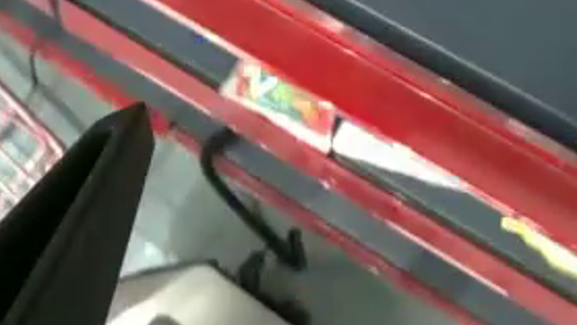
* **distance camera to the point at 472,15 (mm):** 226
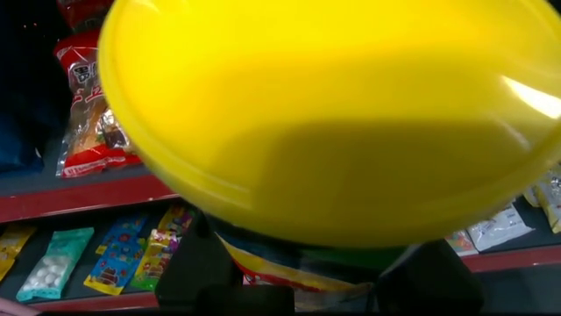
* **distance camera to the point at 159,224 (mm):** 848
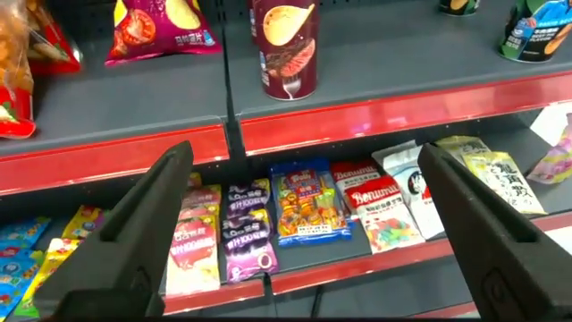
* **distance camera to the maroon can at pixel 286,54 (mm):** 294
